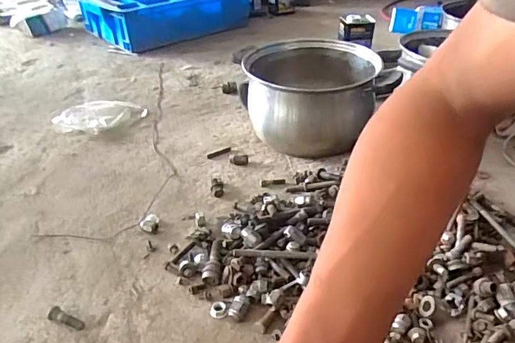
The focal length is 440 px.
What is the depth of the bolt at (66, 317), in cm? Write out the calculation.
Edge pixels: (49, 311), (84, 329)
Real size ≈ 5.1 cm
Size in the image = √((84 − 49)² + (329 − 311)²) = 39 px
Depth = focal length × real size ÷ size in the image = 440 × 5.1 ÷ 39 = 57.5 cm
